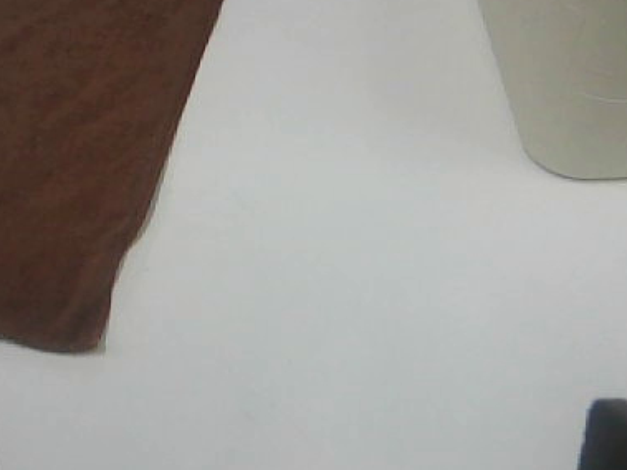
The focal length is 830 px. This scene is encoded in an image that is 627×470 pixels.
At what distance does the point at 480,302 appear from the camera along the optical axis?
0.420 metres

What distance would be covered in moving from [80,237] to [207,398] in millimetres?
120

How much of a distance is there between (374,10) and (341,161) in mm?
144

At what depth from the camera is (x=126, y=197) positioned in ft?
1.505

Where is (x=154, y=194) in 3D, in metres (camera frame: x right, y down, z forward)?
(-0.089, -0.023, 0.462)

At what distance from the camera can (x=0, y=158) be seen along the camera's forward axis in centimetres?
47.3

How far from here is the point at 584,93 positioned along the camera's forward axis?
16.47 inches

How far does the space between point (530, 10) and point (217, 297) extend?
8.81 inches

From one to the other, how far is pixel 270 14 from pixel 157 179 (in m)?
0.164

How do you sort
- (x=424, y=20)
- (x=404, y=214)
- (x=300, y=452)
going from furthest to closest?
(x=424, y=20) → (x=404, y=214) → (x=300, y=452)

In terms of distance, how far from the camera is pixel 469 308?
1.372 feet

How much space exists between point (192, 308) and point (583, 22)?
230 mm

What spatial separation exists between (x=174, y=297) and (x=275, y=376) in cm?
7.0

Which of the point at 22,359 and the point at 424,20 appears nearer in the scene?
the point at 22,359

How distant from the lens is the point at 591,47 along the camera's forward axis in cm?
39.6

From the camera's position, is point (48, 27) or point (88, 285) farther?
point (48, 27)

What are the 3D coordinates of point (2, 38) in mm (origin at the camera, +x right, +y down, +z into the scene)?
(-202, -127, 536)

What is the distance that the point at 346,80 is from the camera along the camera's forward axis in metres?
0.526

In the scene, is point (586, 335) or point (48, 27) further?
point (48, 27)

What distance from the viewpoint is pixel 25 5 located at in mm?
560

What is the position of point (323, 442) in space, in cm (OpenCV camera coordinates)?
(0.4, 9.3, 37.1)

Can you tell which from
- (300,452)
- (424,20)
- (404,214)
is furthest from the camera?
(424,20)

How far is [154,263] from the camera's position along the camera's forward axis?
432mm
